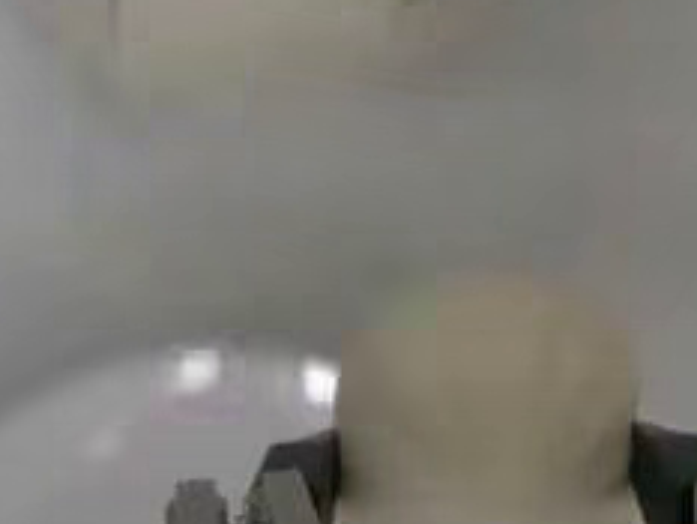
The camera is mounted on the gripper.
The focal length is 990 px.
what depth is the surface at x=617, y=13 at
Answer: About 50 centimeters.
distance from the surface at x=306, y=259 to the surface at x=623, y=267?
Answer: About 16 centimeters.
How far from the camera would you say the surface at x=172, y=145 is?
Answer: About 47 centimeters.
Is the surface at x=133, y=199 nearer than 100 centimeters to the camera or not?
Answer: Yes.
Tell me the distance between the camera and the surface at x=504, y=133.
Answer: About 49 centimeters.
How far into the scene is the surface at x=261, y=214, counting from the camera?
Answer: About 47 centimeters.
